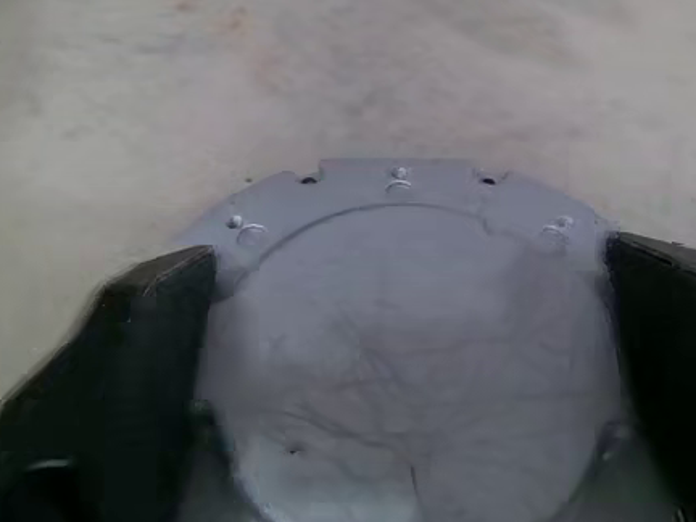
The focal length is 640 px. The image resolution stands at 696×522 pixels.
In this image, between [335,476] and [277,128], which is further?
[277,128]

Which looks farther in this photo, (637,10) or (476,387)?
(637,10)

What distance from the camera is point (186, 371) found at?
0.285ft

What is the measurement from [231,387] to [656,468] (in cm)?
5.7

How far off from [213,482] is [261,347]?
1.9cm

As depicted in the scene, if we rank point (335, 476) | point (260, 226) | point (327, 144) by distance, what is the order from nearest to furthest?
1. point (335, 476)
2. point (260, 226)
3. point (327, 144)

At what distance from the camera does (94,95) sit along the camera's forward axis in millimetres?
164

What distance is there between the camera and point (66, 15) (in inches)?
7.23

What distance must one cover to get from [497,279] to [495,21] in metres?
0.120

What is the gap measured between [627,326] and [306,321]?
0.153ft

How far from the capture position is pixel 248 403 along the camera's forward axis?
87mm

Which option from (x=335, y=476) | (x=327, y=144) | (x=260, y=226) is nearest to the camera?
(x=335, y=476)

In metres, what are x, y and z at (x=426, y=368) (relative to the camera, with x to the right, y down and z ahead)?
(0.011, 0.015, 0.089)

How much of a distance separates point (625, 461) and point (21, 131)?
0.491 ft

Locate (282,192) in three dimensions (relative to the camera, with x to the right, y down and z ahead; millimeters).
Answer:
(-12, -12, 115)

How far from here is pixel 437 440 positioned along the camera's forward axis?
8.3 cm

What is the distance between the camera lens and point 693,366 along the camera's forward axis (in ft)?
0.249

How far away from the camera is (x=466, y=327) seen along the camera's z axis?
0.093 metres

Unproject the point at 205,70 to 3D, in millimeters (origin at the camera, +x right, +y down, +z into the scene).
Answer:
(-39, -52, 171)

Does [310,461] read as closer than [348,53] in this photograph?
Yes

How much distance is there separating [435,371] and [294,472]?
0.076ft

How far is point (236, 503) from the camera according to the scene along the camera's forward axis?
0.266 feet

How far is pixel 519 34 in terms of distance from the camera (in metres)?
0.185
